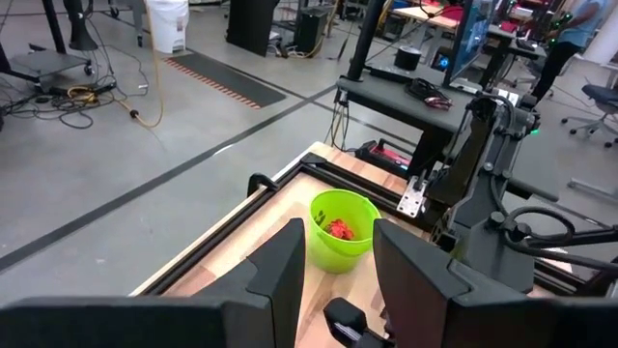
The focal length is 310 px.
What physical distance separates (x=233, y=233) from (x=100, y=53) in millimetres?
3661

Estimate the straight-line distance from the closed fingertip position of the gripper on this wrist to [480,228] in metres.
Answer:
0.250

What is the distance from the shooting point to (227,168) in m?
2.219

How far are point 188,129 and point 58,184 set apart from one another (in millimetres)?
972

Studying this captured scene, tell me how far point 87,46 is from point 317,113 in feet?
7.811

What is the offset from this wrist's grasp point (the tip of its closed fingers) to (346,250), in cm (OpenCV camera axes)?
(5.2, 11.5, 46.0)

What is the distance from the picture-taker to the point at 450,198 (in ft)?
2.314

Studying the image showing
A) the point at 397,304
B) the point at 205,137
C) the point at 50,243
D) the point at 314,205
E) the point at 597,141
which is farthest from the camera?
the point at 597,141

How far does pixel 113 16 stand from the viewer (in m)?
4.421

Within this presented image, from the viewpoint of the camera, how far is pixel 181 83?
125.64 inches

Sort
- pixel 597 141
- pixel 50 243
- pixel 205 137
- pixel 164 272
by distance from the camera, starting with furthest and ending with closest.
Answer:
1. pixel 597 141
2. pixel 205 137
3. pixel 50 243
4. pixel 164 272

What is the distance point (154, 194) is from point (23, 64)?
76.52 inches

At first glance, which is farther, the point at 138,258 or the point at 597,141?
the point at 597,141

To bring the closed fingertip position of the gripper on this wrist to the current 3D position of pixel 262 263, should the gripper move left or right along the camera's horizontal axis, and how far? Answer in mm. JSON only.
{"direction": "left", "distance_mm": 22}

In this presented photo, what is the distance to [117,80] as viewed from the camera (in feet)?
9.805

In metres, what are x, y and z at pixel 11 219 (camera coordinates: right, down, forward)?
(-1.542, 0.220, 1.589)

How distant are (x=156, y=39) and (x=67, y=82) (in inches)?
50.62

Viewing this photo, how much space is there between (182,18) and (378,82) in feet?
11.016

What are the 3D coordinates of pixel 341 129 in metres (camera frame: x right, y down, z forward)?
(0.131, -0.212, 1.387)

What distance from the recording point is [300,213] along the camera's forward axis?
756mm

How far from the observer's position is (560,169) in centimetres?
318.5

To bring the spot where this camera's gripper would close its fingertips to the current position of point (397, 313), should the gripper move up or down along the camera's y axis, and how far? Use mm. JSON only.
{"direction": "down", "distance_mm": 18}

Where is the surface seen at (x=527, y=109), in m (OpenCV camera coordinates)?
(0.328, -0.102, 0.470)

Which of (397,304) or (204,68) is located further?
(204,68)

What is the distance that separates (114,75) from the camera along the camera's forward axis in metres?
3.029

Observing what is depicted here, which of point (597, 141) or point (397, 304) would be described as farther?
point (597, 141)

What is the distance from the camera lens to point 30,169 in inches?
74.16
